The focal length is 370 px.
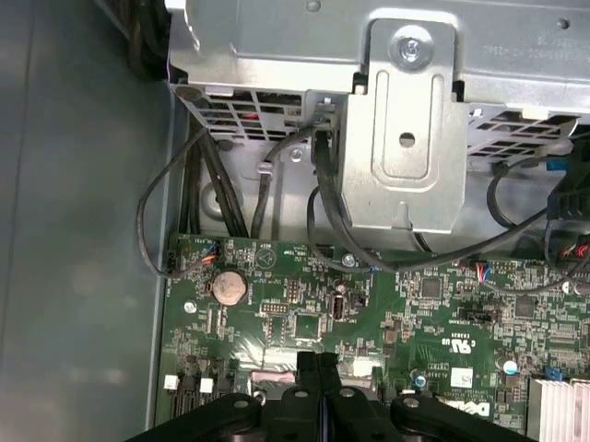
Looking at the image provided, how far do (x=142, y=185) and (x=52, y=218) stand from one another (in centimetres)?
7.0

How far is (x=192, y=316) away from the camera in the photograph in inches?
8.80

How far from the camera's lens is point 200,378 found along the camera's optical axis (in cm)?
22.0

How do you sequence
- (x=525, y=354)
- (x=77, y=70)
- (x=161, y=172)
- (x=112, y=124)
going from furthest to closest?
(x=525, y=354) > (x=161, y=172) > (x=112, y=124) > (x=77, y=70)

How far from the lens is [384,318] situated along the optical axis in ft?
0.730

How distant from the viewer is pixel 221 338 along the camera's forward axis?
22.3cm

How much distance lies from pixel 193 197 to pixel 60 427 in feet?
0.467

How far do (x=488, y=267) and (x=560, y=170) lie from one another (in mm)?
76

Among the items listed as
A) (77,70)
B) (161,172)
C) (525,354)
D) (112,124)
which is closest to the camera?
(77,70)

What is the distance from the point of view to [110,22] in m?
0.146

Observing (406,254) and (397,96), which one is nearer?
(397,96)

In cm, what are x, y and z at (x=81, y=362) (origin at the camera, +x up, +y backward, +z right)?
(-5.5, -14.4, -8.4)

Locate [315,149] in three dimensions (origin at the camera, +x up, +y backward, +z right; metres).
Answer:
(0.034, -0.164, 0.010)

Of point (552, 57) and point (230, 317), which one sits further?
point (230, 317)

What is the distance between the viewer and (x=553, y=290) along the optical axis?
0.727ft

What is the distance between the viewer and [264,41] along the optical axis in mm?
145

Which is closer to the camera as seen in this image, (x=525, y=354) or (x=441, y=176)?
(x=441, y=176)

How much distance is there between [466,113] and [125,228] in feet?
0.518

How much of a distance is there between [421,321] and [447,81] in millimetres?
141

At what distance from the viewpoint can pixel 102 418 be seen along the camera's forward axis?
0.538 ft

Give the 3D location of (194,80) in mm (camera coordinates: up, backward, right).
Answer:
(58, -147, -39)

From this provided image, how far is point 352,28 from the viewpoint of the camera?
0.145 m

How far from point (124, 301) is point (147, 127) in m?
0.089
